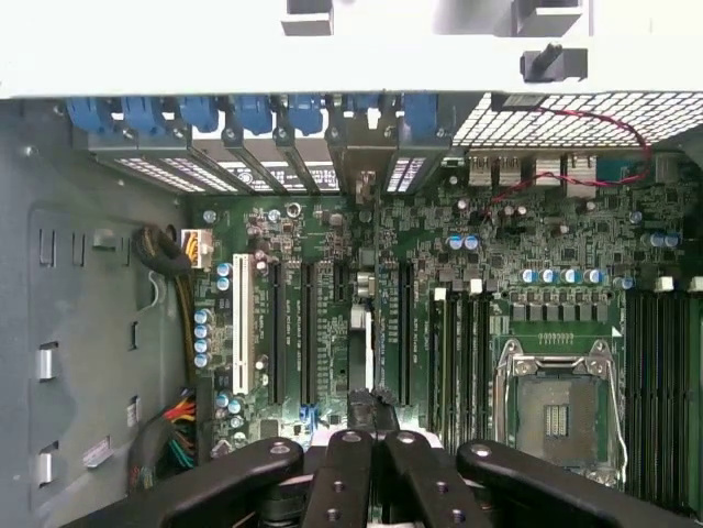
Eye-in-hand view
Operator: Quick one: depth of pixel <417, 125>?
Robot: ~15.9 centimetres
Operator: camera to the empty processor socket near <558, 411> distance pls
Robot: ~27.1 centimetres
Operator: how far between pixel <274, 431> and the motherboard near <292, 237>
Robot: ~12.5 centimetres
